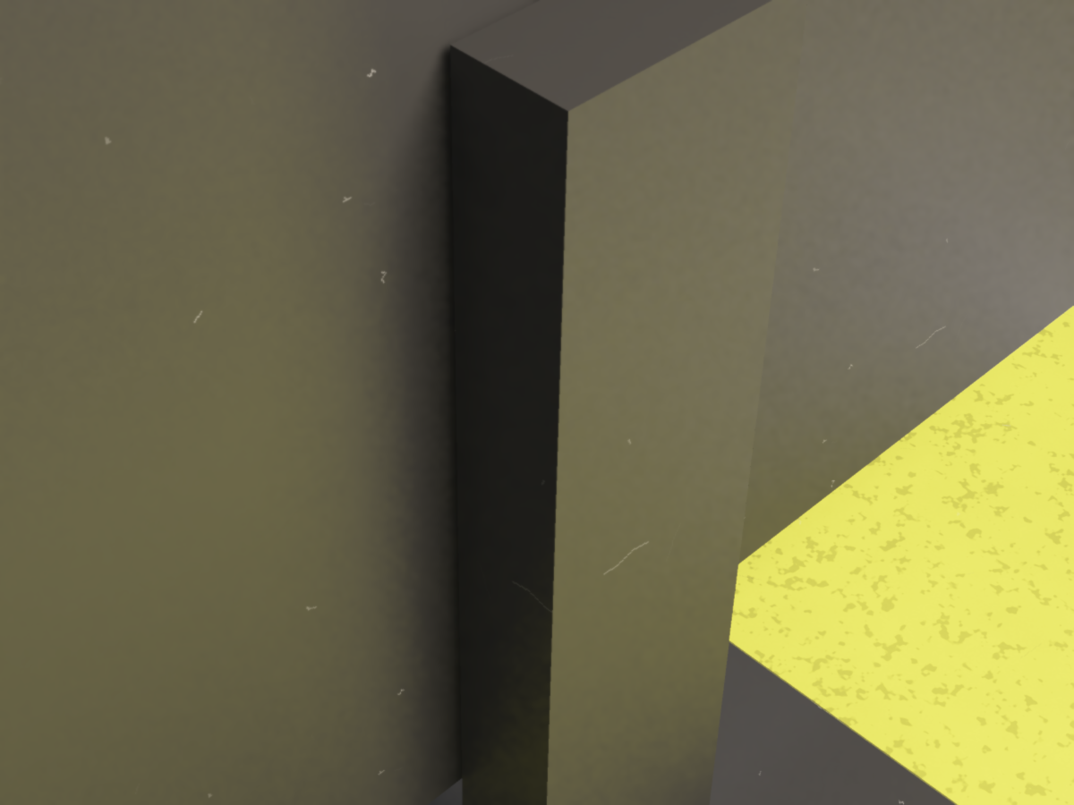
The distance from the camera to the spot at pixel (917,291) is forty-six centimetres.
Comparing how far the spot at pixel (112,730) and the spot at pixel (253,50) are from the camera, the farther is the spot at pixel (112,730).
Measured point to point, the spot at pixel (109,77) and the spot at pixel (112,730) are twelve centimetres apart.
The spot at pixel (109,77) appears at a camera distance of twenty-five centimetres.
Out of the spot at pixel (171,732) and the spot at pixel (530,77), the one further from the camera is the spot at pixel (171,732).
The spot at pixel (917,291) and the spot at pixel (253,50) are twenty-three centimetres apart.
